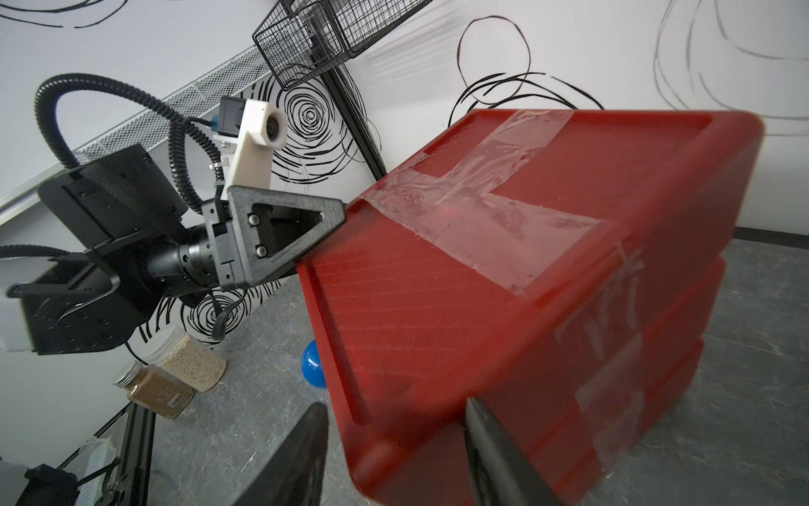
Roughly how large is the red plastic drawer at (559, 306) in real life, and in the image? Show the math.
True span ≈ 23.7 cm
Edges: (307, 305), (709, 308)
Span in the image = √((709 - 307)² + (308 - 305)²) = 402 px
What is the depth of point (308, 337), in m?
0.51
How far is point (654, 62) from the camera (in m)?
0.30
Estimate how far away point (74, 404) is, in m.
0.58
